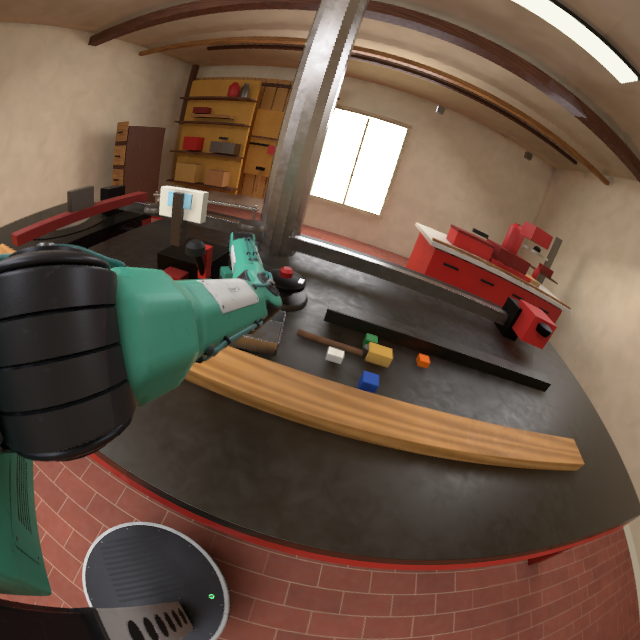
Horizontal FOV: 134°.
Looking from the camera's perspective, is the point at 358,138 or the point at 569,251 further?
the point at 358,138

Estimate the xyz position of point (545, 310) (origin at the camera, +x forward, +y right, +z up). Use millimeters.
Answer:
(2804, 3043, 128)

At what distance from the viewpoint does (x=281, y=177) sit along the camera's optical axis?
1306mm

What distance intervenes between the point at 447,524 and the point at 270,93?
653.4cm

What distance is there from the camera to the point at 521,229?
259.3cm

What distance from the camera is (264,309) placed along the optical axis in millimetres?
455

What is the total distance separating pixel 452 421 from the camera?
724 millimetres

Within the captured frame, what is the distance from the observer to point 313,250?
1525mm

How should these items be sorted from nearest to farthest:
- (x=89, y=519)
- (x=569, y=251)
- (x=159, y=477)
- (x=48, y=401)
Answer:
(x=48, y=401) < (x=159, y=477) < (x=89, y=519) < (x=569, y=251)

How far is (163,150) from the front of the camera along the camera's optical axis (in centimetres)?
472.4

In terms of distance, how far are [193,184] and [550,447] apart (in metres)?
6.11

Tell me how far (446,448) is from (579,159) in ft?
16.36

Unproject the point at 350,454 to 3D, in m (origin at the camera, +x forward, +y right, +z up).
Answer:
(0.623, 0.076, -0.336)

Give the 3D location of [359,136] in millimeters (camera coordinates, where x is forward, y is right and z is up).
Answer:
(4521, 781, 3630)

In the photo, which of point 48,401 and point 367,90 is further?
point 367,90

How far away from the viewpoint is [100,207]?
1.24 meters

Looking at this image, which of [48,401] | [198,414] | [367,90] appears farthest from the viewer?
[367,90]

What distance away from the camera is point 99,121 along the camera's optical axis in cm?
269.6

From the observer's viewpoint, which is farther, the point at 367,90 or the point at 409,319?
the point at 367,90

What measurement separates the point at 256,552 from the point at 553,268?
19.475ft

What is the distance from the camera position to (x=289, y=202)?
1379mm

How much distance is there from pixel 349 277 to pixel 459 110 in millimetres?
5091

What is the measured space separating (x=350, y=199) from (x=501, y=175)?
11.124 ft
